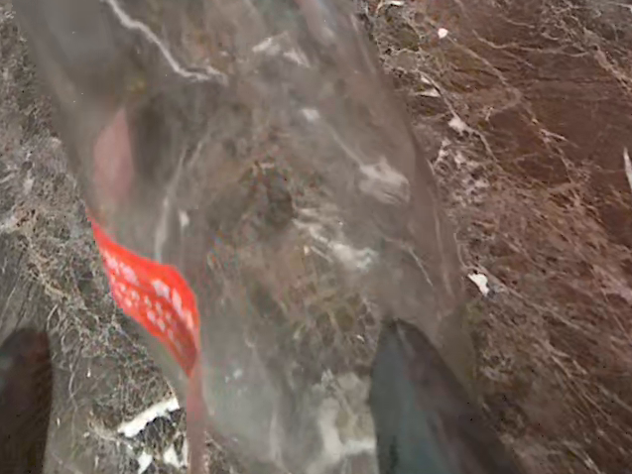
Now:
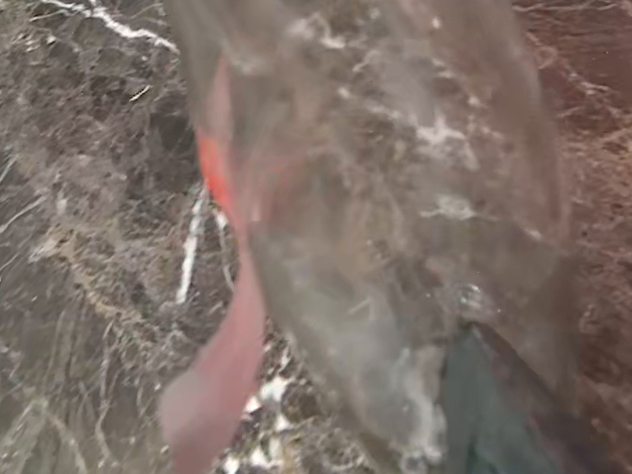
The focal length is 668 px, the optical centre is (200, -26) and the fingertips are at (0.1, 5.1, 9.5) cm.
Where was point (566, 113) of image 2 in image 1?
[519, 158]
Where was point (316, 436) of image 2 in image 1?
[224, 446]
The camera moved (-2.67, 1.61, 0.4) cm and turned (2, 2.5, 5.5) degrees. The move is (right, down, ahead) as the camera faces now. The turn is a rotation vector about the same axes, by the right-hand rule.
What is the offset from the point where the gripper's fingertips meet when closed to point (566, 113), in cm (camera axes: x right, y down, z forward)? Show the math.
Match in image 1: (519, 158)
Lens distortion: small
Corrected for the turn = (519, 158) rotated by (-2, -2.5, -5.5) degrees = (504, 149)
Shift in x = 504 − 566 = -62 px
Pixels from centre = 504 − 200 = 304 px
Depth = (focal length × move right − pixels from centre × move ahead) ÷ shift = (668 × (-2.67) − 304 × 0.4) ÷ (-62) = (-1783.56 − 121.6) ÷ (-62) = -1905.16 ÷ (-62) = 30.7 cm
Right of the camera ≈ 16.9 cm
Down from the camera ≈ 5.9 cm
Offset = (right, down, depth) − fingertips = (16.9, 5.9, 30.7) − (0.1, 5.1, 9.5) = (16.8, 0.8, 21.2) cm
Is that point where the fingertips would close? no
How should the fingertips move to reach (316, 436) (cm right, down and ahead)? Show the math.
Match in image 1: (224, 446)
Lens distortion: small
Corrected for the turn = (224, 446) rotated by (-2, -2.5, -5.5) degrees = (242, 478)
Shift in x = 242 − 316 = -74 px
Pixels from centre = 242 − 200 = 42 px
Depth = (focal length × move right − pixels from centre × move ahead) ÷ shift = (668 × (-2.67) − 42 × 0.4) ÷ (-74) = (-1783.56 − 16.8) ÷ (-74) = -1800.36 ÷ (-74) = 24.3 cm
Right of the camera ≈ 4.2 cm
Down from the camera ≈ 15.7 cm
Offset = (right, down, depth) − fingertips = (4.2, 15.7, 24.3) − (0.1, 5.1, 9.5) = (4.1, 10.6, 14.8) cm
Is that point where the fingertips would close? no
